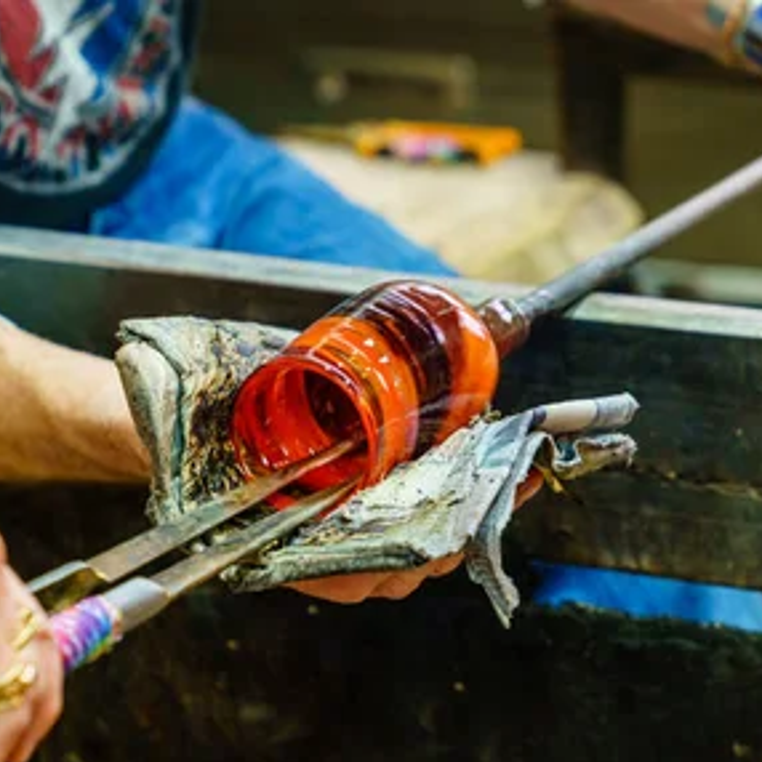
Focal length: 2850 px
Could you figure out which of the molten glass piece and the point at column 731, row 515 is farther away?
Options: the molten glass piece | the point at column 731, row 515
the point at column 731, row 515
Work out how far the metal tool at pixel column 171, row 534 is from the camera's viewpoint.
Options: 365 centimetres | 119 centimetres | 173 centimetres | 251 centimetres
119 centimetres
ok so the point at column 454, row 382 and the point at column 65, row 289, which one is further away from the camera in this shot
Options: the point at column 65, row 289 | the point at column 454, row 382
the point at column 65, row 289
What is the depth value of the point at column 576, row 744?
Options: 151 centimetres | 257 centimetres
151 centimetres
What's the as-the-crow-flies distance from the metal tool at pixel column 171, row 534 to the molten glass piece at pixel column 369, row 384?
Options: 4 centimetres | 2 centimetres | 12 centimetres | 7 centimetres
12 centimetres
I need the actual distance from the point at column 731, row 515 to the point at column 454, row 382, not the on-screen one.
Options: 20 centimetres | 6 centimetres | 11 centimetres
20 centimetres
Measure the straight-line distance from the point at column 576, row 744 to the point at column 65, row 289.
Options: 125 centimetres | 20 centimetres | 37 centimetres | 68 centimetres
37 centimetres
